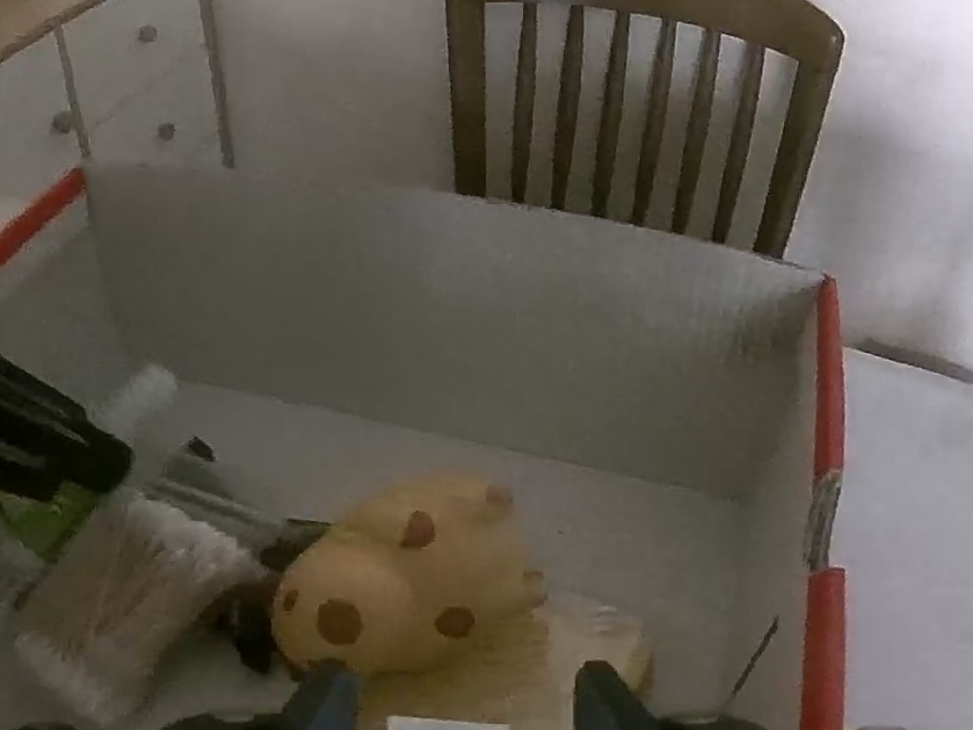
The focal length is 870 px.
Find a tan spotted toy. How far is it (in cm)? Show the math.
Location: (425, 563)
Endpoints: (283, 653), (515, 514)
Size in the image = √((515 - 283)² + (653 - 514)²) = 270 px
Physical size ≈ 7.1 cm
Depth = focal length · physical size / size in the image = 870 · 7.1 / 270 = 22.9 cm
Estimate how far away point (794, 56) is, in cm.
79.4
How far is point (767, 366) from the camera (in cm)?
27.2
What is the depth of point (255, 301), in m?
0.320
